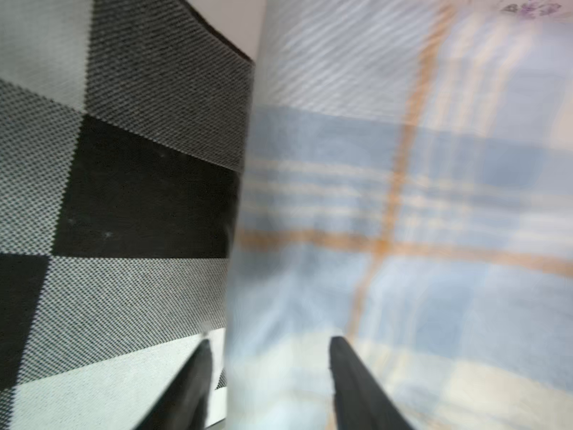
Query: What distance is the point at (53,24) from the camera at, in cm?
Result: 10.0 cm
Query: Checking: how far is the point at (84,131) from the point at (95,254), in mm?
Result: 66 mm
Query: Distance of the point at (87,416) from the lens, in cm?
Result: 16.4 cm
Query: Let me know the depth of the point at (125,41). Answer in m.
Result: 0.120 m
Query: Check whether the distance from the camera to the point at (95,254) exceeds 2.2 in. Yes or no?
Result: yes
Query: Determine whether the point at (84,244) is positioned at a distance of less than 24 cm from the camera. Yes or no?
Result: yes
